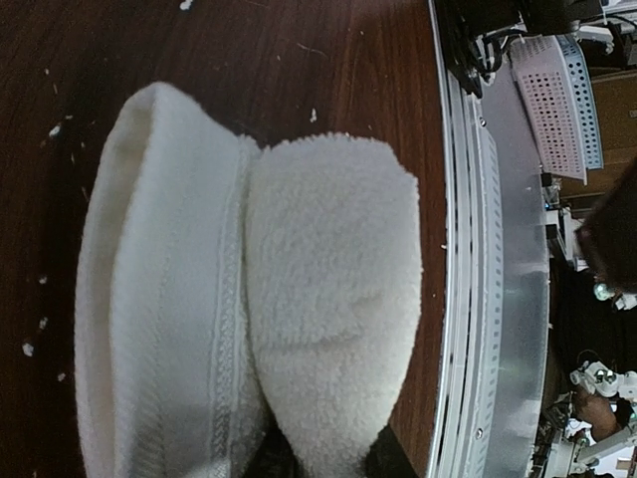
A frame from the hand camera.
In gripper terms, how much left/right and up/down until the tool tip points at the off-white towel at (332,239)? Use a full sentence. The end effector points straight at the off-white towel at (332,239) after shifting 0 mm to the right and 59 mm up.
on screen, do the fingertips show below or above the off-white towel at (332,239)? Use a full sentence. The fingertips appear below the off-white towel at (332,239) in the image.
